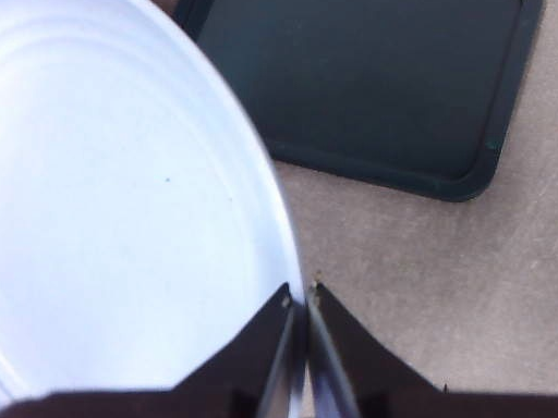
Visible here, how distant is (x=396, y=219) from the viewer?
0.314 m

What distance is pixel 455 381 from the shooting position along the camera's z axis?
0.282 meters

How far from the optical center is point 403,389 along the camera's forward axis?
0.260 ft

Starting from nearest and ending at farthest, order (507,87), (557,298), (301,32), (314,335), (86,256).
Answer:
(314,335)
(86,256)
(557,298)
(507,87)
(301,32)

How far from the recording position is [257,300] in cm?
14.9

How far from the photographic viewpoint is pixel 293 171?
34.4cm

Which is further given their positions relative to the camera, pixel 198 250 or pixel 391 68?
pixel 391 68

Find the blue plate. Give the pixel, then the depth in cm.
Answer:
[85, 192], 16.7 cm

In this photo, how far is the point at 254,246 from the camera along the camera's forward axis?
14.7 centimetres

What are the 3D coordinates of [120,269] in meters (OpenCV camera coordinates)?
(-0.054, 0.020, 0.170)

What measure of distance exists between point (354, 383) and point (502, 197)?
0.252m

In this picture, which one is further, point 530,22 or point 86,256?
point 530,22

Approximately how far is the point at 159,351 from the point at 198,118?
0.081m

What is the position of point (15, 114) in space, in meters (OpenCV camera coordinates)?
(-0.088, -0.032, 0.169)

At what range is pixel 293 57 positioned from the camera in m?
0.365

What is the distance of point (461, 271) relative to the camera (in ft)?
0.967

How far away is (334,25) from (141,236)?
259 millimetres

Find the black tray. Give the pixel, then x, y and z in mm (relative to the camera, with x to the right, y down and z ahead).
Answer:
(365, 61), at (61, -105, 345)

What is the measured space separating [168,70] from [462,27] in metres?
0.260
